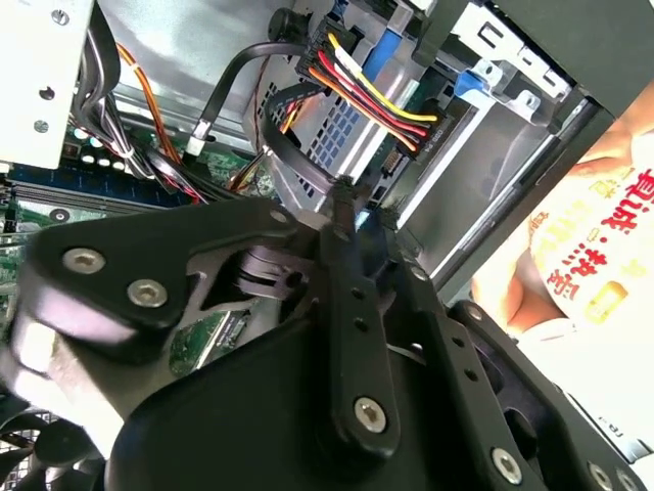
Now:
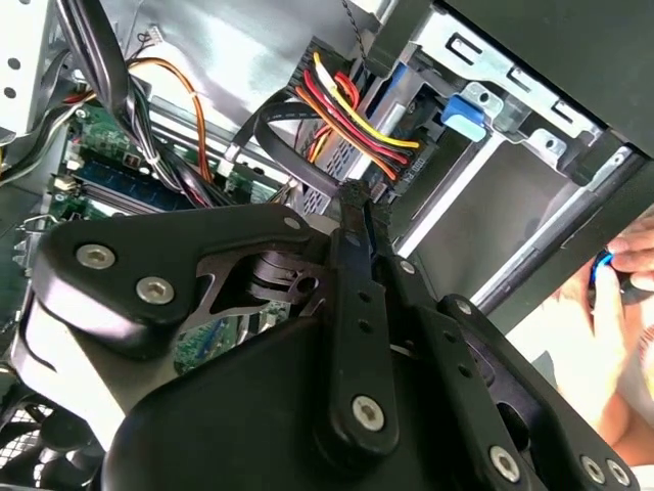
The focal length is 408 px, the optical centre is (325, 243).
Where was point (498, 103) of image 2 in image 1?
[498, 74]
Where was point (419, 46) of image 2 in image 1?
[457, 36]
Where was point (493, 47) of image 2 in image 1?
[512, 31]
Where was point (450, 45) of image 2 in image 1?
[480, 33]
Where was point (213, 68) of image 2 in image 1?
[142, 30]
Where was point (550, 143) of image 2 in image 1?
[529, 101]
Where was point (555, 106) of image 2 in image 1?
[545, 74]
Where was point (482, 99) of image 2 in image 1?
[487, 72]
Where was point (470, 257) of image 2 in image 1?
[441, 196]
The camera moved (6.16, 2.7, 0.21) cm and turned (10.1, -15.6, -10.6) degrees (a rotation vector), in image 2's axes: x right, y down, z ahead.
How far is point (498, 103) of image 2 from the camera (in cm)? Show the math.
In image 1: (498, 74)
Lens distortion: small
With the camera's turn undone = (498, 74) rotated by (-10.1, 15.6, 10.6) degrees = (663, 180)
Shift in x = 663 - 498 = 165 px
Pixels from centre = 663 - 325 = 338 px
Depth = (focal length * move right - pixels from centre * move ahead) / shift = (408 * 6.16 - 338 * 0.21) / 165 = (2513.28 - 70.98) / 165 = 2442.3 / 165 = 14.8 cm
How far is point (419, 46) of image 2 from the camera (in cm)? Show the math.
In image 1: (457, 36)
Lens distortion: small
With the camera's turn undone = (457, 36) rotated by (-10.1, 15.6, 10.6) degrees = (614, 137)
Shift in x = 614 - 419 = 195 px
Pixels from centre = 614 - 325 = 289 px
Depth = (focal length * move right - pixels from centre * move ahead) / shift = (408 * 6.16 - 289 * 0.21) / 195 = (2513.28 - 60.69) / 195 = 2452.59 / 195 = 12.6 cm
